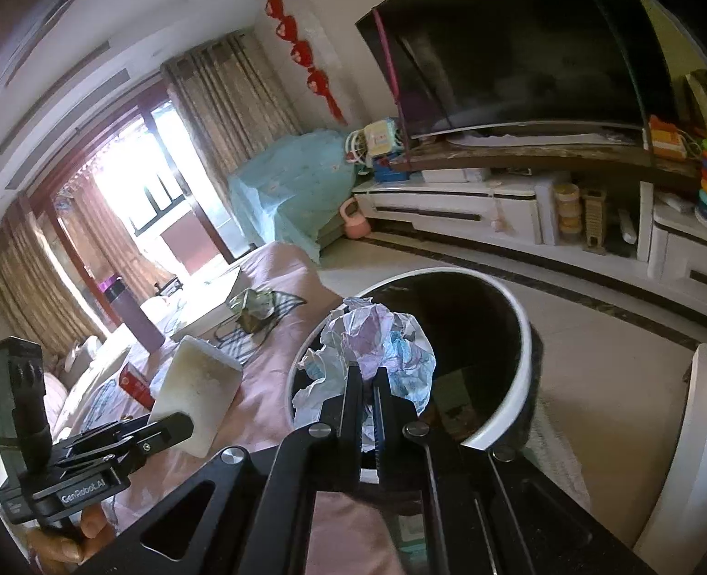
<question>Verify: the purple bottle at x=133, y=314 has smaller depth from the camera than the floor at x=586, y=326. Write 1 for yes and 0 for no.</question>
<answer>1</answer>
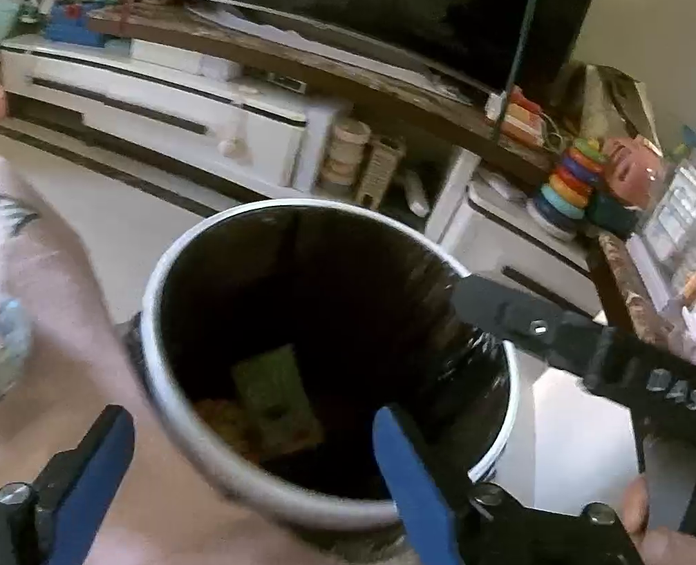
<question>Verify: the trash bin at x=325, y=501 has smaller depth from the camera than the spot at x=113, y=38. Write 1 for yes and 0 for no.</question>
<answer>1</answer>
